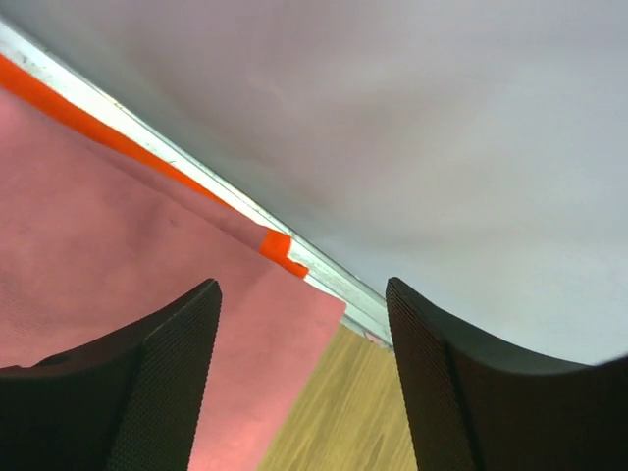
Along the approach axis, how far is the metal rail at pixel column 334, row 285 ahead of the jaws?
7.7 centimeters or so.
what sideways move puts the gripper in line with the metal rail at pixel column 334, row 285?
Best guess: 1.9 centimeters to the right.
